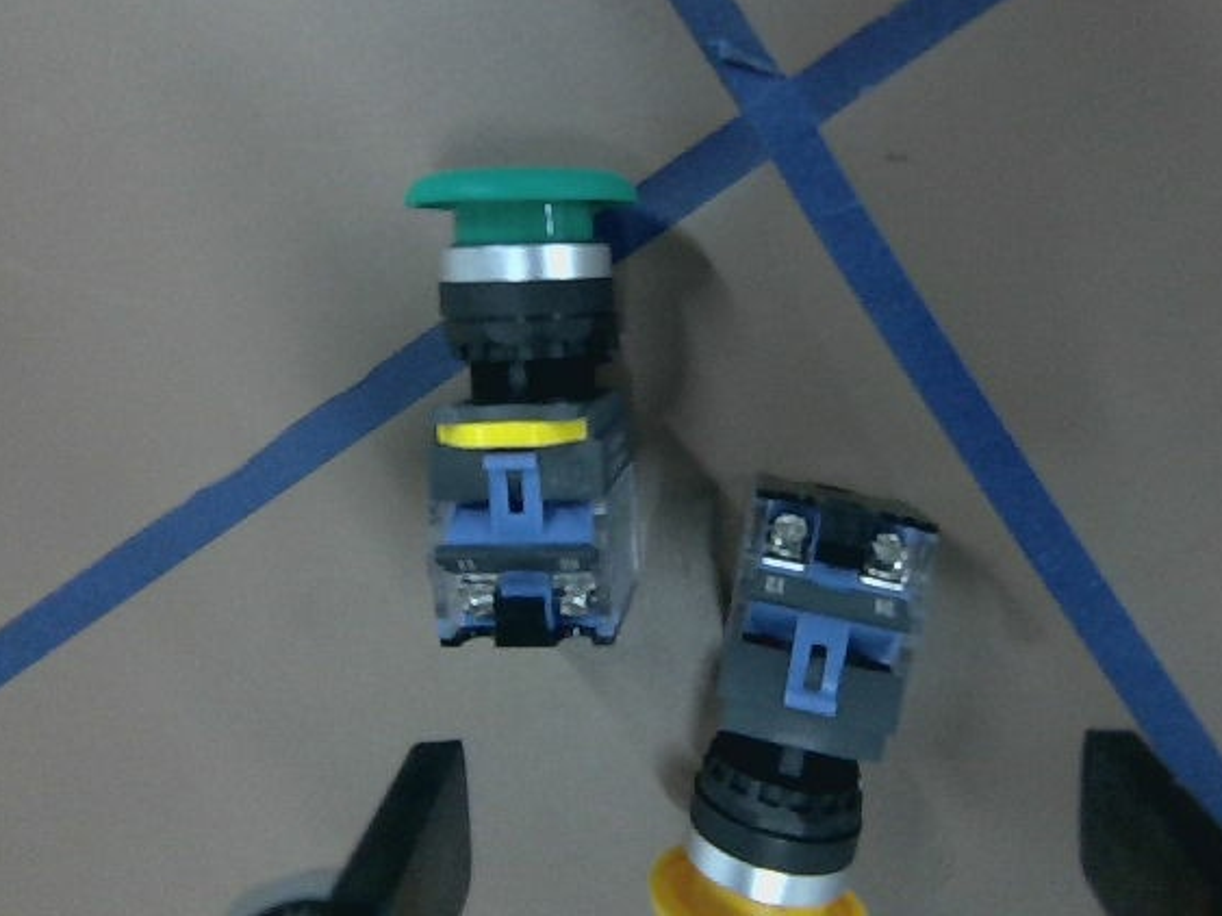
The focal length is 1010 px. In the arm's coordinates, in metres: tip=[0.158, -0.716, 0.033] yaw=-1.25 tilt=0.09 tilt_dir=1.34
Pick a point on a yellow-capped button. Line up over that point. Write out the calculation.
Yellow-capped button: pixel (806, 723)
Going straight down, the gripper lands at: (765, 749)
Gap right in the image ~ 0.006 m
Gap up in the image ~ 0.005 m
Image right, in the arm's axes = (cos(yaw), sin(yaw)) = (cos(-1.25), sin(-1.25)) = (0.315, -0.949)
Image up, in the arm's axes = (-sin(yaw), cos(yaw)) = (0.949, 0.315)
Move = gap right * image right + gap up * image up = 0.006 * (0.315, -0.949) + 0.005 * (0.949, 0.315) = (0.007, -0.004) m
New position = tip + move = (0.158, -0.716) + (0.007, -0.004) = (0.165, -0.720) m
Length of the move = sqrt(0.007**2 + (-0.004)**2) = 0.008 m
Lined up already (within 0.02 m)? 0.008 < 0.02, so yes
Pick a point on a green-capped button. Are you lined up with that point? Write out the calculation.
Green-capped button: pixel (526, 437)
Going straight down, the gripper lands at: (765, 749)
Gap right in the image ~ -0.036 m
Gap up in the image ~ 0.052 m
Image right, in the arm's axes = (cos(yaw), sin(yaw)) = (cos(-1.25), sin(-1.25)) = (0.315, -0.949)
Image up, in the arm's axes = (-sin(yaw), cos(yaw)) = (0.949, 0.315)
Move = gap right * image right + gap up * image up = -0.036 * (0.315, -0.949) + 0.052 * (0.949, 0.315) = (0.038, 0.051) m
New position = tip + move = (0.158, -0.716) + (0.038, 0.051) = (0.196, -0.665) m
Length of the move = sqrt(0.038**2 + 0.051**2) = 0.064 m
Lined up (within 0.02 m)? 0.064 >= 0.02, so no
